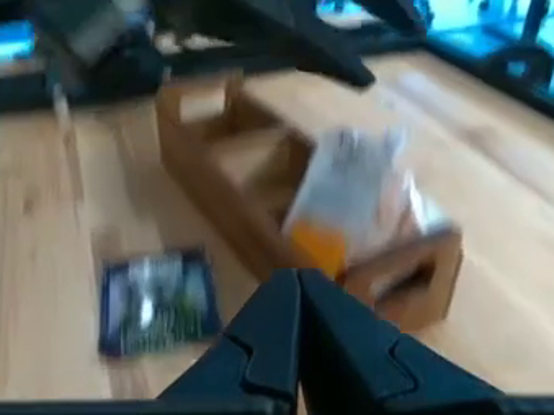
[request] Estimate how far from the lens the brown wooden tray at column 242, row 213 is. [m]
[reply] approx. 0.314 metres
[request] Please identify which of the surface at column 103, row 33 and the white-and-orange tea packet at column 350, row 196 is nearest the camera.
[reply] the surface at column 103, row 33
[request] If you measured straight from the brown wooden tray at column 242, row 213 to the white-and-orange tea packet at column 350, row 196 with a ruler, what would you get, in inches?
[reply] approx. 2.7 inches
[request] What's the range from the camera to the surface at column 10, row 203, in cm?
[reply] approx. 38.8 centimetres
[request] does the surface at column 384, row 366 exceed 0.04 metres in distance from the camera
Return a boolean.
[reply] true
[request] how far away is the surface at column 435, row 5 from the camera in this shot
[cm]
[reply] approx. 344.8 centimetres
